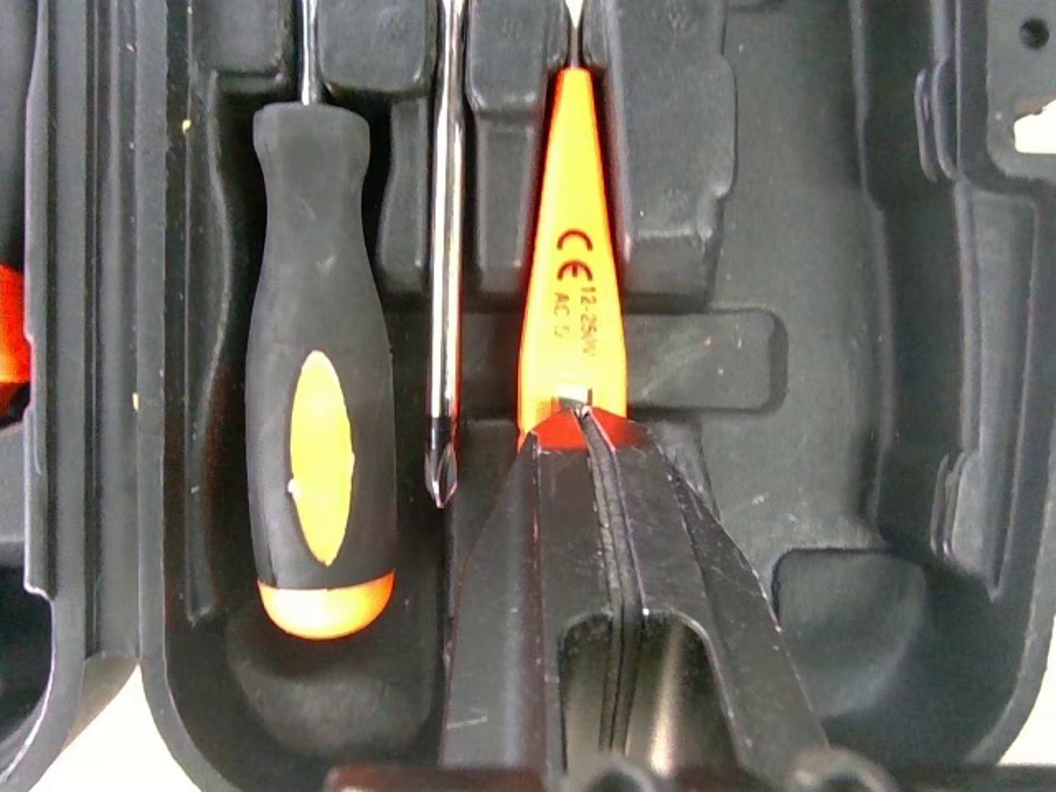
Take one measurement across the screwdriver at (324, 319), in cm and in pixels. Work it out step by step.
Real span ≈ 2.0 cm
Endpoints: (251, 321), (383, 318)
Span in the image = sqrt((383 - 251)^2 + (321 - 318)^2) = 132 px
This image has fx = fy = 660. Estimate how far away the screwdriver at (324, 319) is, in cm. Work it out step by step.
Depth = focal length * real span / span in the image = 660 * 2.0 / 132 = 10.0 cm
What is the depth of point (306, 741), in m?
0.11
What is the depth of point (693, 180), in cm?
10.2
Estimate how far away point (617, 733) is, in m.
0.06
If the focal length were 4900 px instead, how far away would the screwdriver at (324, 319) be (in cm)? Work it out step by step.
Depth = focal length * real span / span in the image = 4900 * 2.0 / 132 = 74.2 cm
